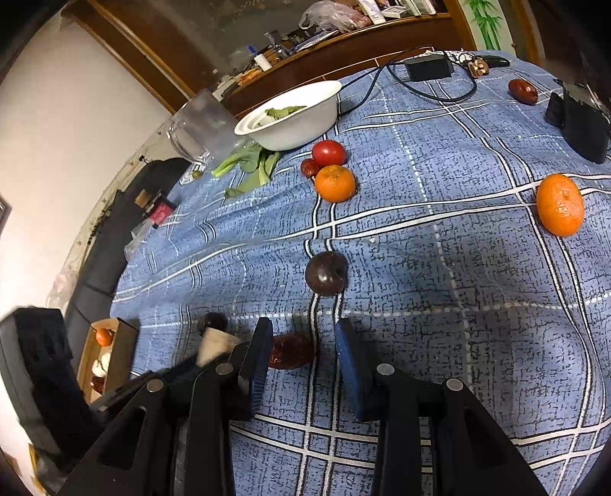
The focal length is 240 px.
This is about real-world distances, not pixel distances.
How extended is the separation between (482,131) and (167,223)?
493mm

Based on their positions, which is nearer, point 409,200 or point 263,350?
point 263,350

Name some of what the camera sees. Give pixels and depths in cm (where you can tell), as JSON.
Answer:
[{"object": "white bowl", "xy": [292, 118], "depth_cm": 22.1}, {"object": "tomato", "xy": [328, 153], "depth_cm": 19.9}, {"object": "blue checked tablecloth", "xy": [439, 267], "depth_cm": 10.9}, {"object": "dark plum", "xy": [325, 273], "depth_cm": 13.5}, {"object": "red date", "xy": [291, 351], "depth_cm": 12.5}, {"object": "cardboard box", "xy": [109, 359]}]

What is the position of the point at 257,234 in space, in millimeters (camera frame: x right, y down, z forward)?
(-41, -27, 214)

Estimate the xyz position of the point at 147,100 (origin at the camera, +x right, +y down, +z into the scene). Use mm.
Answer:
(-1068, -1124, 1056)

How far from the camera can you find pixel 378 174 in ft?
0.573

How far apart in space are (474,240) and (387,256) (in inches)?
2.15

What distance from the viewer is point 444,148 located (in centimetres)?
14.9

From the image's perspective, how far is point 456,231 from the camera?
116 millimetres

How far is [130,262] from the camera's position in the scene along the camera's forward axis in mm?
423

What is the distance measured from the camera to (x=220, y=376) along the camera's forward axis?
0.249ft

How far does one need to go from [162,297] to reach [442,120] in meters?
0.385

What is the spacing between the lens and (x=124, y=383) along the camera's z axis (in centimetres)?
22.0

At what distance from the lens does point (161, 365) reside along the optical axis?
202 millimetres

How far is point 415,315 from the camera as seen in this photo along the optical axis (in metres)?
0.109

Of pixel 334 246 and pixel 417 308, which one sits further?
pixel 334 246

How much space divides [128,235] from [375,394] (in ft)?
4.337

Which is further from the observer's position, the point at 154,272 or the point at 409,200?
the point at 154,272
